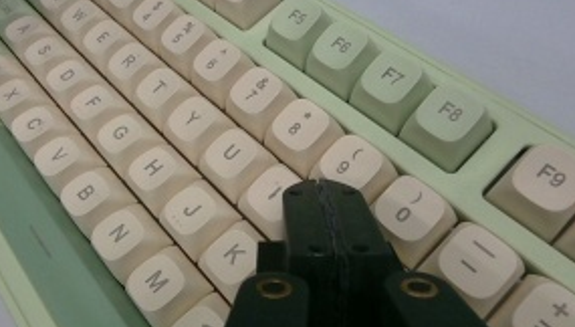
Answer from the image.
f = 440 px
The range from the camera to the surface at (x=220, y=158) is 5 inches.
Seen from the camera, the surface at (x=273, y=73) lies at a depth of 5 inches.
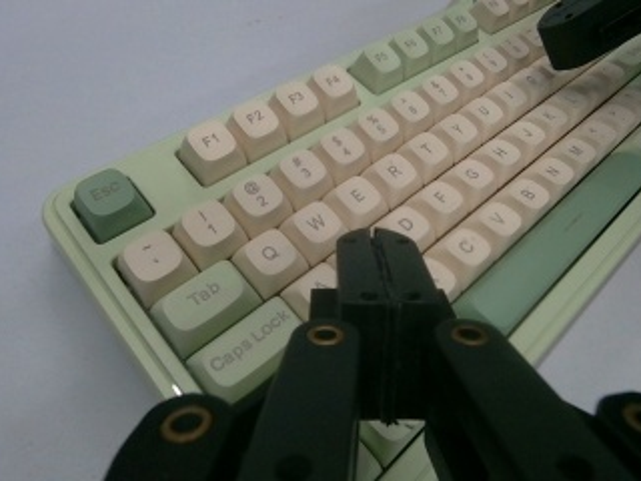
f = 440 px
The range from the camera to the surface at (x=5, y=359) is 6 inches.
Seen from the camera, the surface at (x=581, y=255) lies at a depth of 6 inches.
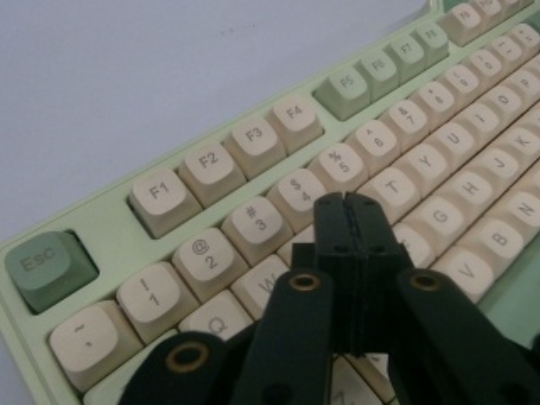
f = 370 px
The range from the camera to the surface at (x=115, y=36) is 9 inches.
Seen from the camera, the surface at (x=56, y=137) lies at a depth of 7 inches.
